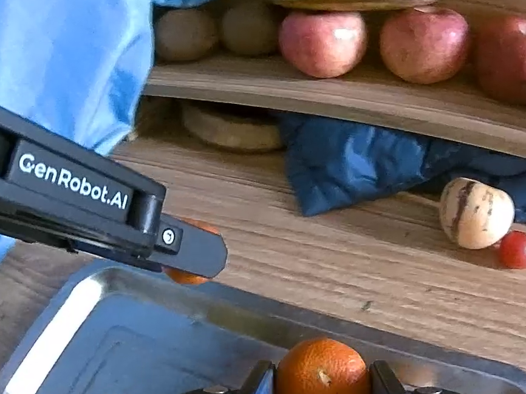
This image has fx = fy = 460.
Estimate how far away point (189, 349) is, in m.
0.248
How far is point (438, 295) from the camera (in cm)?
26.9
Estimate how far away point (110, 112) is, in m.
0.350
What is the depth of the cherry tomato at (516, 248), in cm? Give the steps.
True size: about 2.4 cm
Opposite edges: (516, 230), (516, 269)
Size in the image = 269 - 230 = 39 px
Distance = focal length * true size / size in the image = 460 * 2.4 / 39 = 28.3 cm
